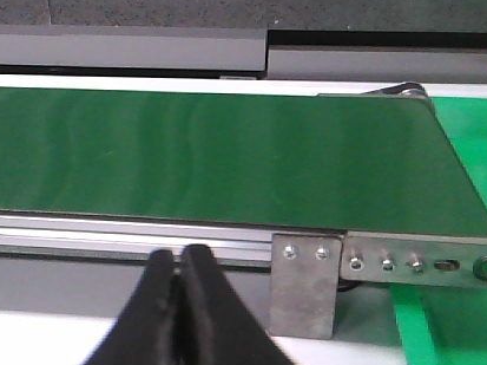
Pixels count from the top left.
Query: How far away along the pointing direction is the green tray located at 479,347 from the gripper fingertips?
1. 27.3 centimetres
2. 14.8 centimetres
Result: 2
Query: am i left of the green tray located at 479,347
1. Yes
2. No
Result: 1
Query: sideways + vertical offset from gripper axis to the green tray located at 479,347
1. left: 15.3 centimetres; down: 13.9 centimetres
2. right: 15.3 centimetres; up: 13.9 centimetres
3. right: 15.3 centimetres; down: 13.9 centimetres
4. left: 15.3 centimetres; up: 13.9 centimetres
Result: 3
